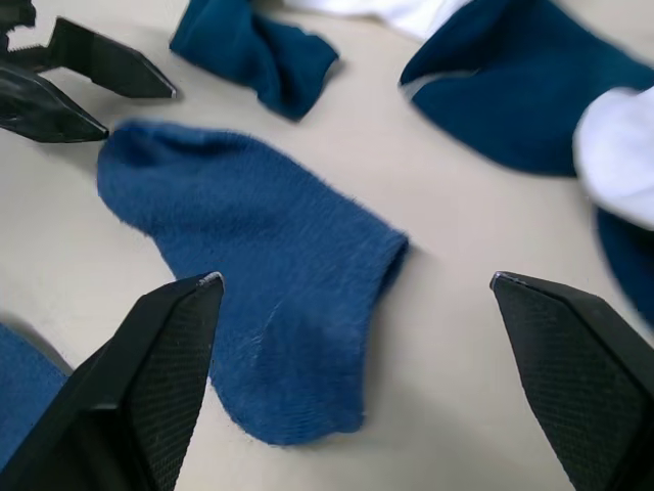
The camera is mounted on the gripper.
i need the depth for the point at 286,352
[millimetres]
around 140 millimetres
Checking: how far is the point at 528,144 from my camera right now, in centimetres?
around 16.2 centimetres
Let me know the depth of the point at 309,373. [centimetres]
around 13.6 centimetres
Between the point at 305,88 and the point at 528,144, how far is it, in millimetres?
around 112 millimetres
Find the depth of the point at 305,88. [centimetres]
around 20.6 centimetres
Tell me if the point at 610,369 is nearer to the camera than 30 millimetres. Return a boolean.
false
